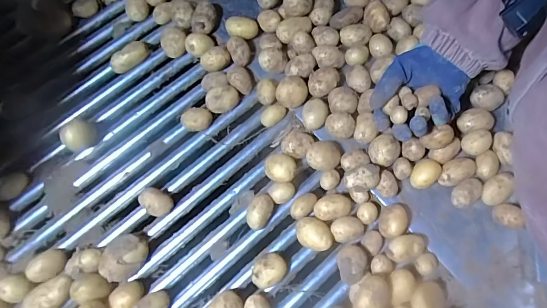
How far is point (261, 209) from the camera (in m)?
0.437
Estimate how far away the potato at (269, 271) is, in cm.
43.0
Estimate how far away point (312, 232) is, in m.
0.422
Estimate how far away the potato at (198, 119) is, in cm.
49.4
